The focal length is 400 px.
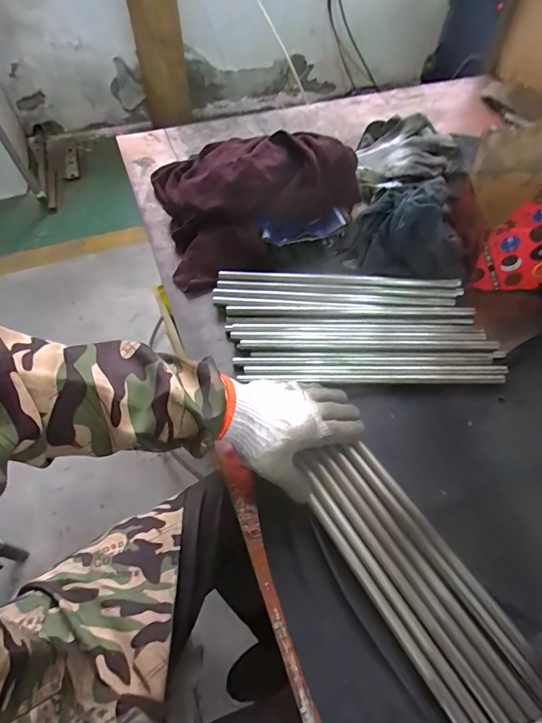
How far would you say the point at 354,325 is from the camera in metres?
0.56

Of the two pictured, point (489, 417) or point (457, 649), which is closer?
point (457, 649)

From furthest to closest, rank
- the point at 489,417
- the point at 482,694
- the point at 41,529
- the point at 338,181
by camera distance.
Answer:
the point at 41,529
the point at 338,181
the point at 489,417
the point at 482,694

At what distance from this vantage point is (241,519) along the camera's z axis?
17.19 inches

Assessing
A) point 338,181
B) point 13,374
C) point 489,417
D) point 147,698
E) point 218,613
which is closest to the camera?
point 13,374

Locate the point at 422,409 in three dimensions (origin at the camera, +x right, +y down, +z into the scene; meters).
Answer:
(0.195, 0.062, 0.515)

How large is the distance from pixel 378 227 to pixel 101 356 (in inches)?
17.67

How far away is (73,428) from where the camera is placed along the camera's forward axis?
12.40 inches

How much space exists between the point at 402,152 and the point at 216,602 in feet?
3.34

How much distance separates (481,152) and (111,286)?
1354 mm

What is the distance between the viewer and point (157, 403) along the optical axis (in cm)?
33.1

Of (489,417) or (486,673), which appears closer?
(486,673)

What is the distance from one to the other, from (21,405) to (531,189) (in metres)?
0.72

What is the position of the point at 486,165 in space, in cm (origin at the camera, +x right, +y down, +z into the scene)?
(31.9, -29.0, 59.2)

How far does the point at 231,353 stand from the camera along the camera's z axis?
0.55 m

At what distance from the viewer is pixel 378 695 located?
347 millimetres

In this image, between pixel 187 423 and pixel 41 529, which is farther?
pixel 41 529

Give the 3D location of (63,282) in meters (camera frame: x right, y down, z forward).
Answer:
(-0.809, -0.308, 1.556)

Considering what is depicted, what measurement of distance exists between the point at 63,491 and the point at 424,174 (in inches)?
46.08

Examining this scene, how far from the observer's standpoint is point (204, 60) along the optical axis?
7.169 feet

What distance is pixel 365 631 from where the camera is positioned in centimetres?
37.4

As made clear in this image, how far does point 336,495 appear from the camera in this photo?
0.43m

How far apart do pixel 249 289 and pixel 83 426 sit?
34.1 centimetres
